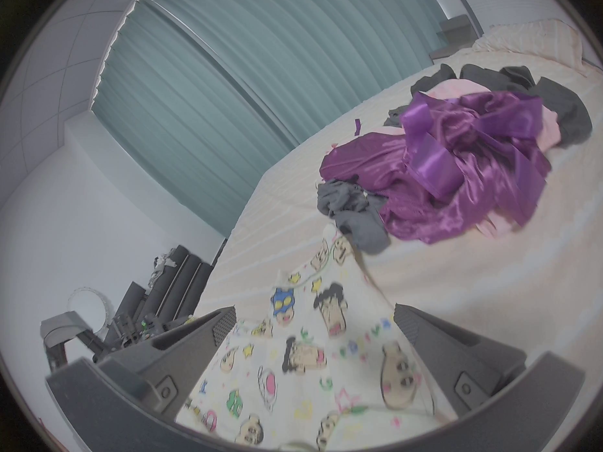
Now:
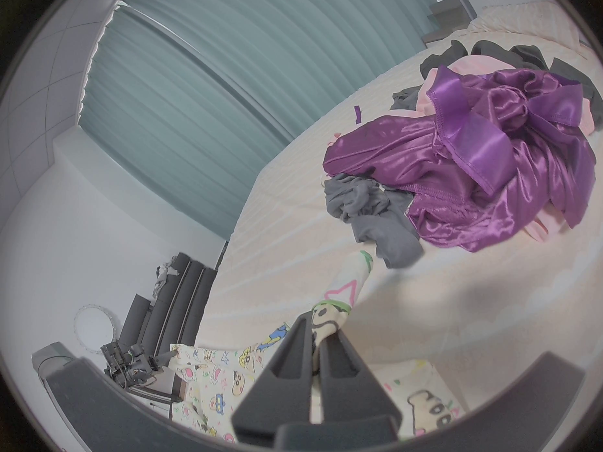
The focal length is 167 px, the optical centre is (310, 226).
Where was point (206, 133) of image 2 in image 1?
[215, 131]
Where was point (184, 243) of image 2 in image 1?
[184, 237]
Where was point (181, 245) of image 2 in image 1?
[181, 238]
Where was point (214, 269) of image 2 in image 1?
[211, 264]
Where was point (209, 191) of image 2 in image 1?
[213, 187]
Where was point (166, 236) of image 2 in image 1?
[167, 228]
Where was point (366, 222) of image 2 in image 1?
[344, 216]
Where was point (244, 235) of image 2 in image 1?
[244, 229]
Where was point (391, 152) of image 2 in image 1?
[372, 163]
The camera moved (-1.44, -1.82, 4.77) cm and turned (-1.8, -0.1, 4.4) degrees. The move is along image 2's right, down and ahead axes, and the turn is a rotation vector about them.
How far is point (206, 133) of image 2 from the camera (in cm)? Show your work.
In image 1: (215, 131)
Lens distortion: too large to triangulate
Depth ~ 121.7 cm
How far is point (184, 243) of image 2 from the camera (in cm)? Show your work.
In image 1: (184, 237)
Lens distortion: too large to triangulate
Depth ~ 169.6 cm
